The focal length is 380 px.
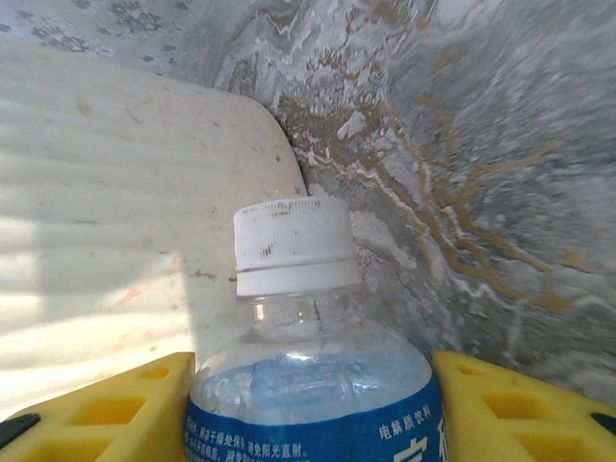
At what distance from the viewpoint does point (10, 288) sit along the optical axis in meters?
0.10

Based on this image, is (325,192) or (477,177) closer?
(477,177)

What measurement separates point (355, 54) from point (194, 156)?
0.07m

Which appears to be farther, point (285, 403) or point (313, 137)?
point (313, 137)

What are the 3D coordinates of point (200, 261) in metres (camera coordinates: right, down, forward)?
(-0.037, 0.010, 0.129)

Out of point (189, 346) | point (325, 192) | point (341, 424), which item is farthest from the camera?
point (325, 192)

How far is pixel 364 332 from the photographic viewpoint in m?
0.09

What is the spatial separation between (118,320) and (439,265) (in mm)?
94

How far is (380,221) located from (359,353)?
0.196 ft

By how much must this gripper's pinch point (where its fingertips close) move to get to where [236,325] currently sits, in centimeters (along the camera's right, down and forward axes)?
(-2.7, -0.2, 3.9)

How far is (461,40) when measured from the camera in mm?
100

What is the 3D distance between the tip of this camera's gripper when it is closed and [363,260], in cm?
5.3

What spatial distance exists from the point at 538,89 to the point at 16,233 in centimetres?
13.6

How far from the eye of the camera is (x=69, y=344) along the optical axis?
0.329 feet

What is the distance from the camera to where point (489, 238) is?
9.4 cm

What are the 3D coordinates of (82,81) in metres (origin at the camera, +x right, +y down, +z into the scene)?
(-0.082, -0.054, 0.135)

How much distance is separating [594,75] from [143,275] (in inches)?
4.95

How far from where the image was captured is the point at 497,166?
0.303 ft

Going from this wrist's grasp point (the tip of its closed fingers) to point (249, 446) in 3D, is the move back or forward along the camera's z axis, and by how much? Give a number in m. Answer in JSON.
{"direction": "back", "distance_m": 0.026}

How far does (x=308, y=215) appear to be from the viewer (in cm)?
8.7

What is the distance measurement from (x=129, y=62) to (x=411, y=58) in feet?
1.38

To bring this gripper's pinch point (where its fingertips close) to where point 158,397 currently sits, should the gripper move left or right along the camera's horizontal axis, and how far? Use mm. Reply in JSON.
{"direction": "left", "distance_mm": 30}

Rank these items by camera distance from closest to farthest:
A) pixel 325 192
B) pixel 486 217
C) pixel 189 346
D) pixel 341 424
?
pixel 341 424 → pixel 486 217 → pixel 189 346 → pixel 325 192

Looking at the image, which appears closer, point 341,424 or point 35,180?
point 341,424

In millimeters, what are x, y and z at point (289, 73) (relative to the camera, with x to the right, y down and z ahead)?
(-10, -76, 180)

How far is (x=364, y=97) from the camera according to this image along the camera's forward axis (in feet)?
0.44

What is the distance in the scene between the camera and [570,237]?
79 mm
